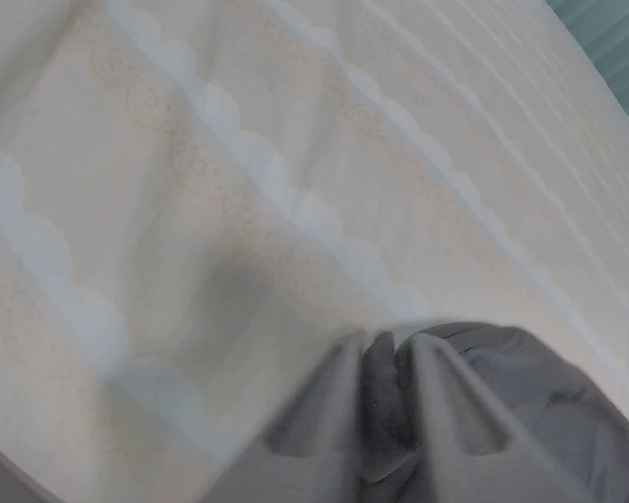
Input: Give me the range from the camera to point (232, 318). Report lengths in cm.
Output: Approximately 9.9 centimetres.
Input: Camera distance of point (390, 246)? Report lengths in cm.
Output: Approximately 12.7 centimetres.
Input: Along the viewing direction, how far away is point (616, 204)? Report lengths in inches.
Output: Approximately 10.6 inches.
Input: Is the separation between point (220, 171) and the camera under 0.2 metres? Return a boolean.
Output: True
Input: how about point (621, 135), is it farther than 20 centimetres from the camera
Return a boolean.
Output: True
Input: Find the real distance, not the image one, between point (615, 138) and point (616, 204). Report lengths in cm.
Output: Approximately 28.6 centimetres.
